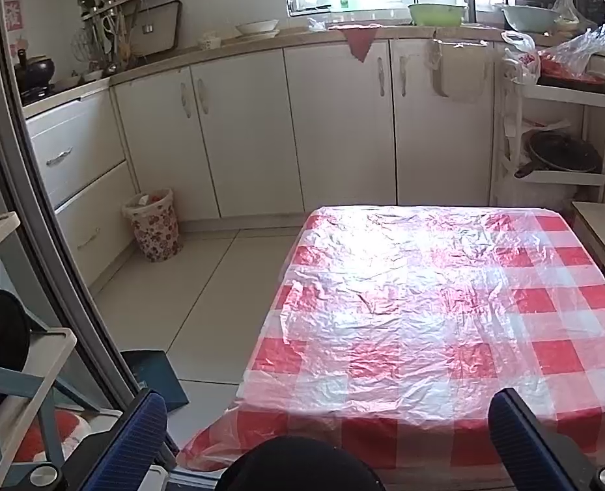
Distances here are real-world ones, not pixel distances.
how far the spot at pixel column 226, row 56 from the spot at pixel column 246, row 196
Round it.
approx. 58 centimetres
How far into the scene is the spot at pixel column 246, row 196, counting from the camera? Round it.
approx. 165 centimetres
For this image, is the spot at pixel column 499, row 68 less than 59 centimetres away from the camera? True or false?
false
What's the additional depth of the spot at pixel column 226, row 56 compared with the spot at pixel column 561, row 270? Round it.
approx. 83 centimetres
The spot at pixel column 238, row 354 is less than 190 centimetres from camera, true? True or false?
true
